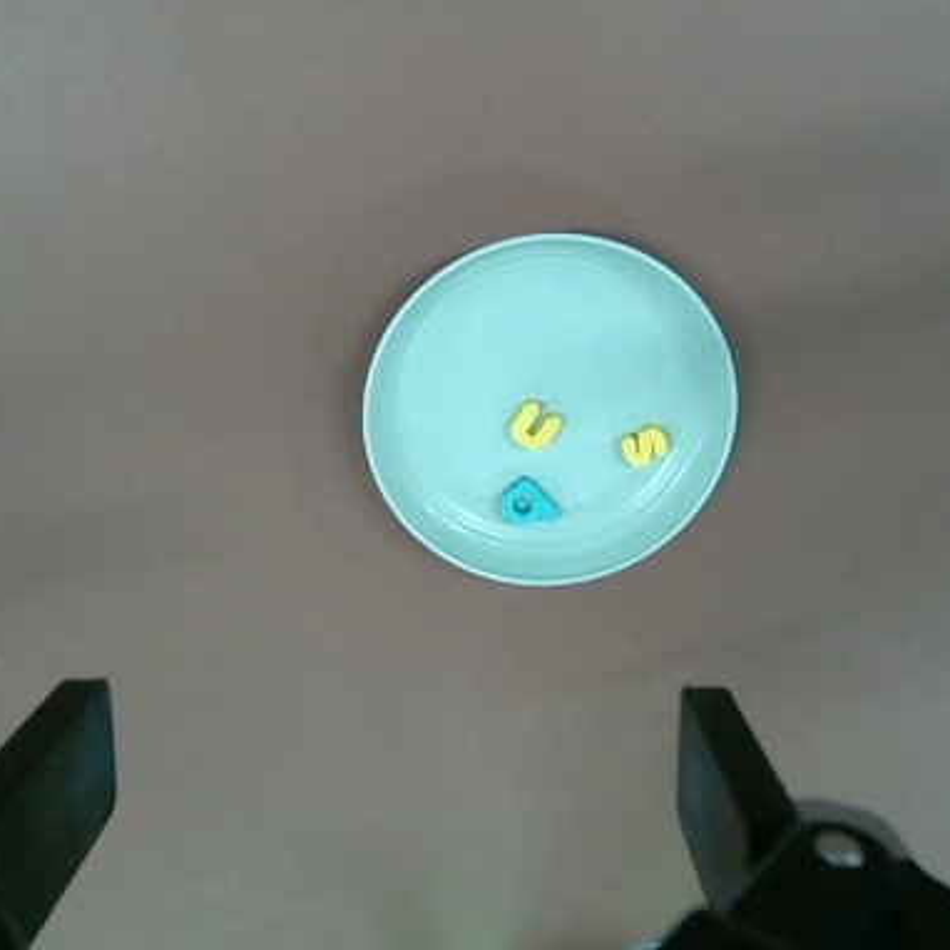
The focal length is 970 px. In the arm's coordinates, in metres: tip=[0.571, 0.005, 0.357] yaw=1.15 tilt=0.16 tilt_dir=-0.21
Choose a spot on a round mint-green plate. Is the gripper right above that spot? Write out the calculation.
Round mint-green plate: pixel (575, 327)
Spot straight below the gripper: (419, 297)
Offset right in the picture ≈ 0.083 m
Offset up in the picture ≈ -0.021 m
Picture right, in the arm's axes = (cos(yaw), sin(yaw)) = (cos(1.15), sin(1.15)) = (0.408, 0.913)
Picture up, in the arm's axes = (-sin(yaw), cos(yaw)) = (-0.913, 0.408)
Move = offset right × picture right + offset up × picture up = 0.083 × (0.408, 0.913) + (-0.021) × (-0.913, 0.408) = (0.053, 0.067) m
Target = tip + move = (0.571, 0.005) + (0.053, 0.067) = (0.624, 0.072) m
Length of the move = √(0.053² + 0.067²) = 0.085 m
Lined up (within 0.02 m)? 0.085 ≥ 0.02, so no
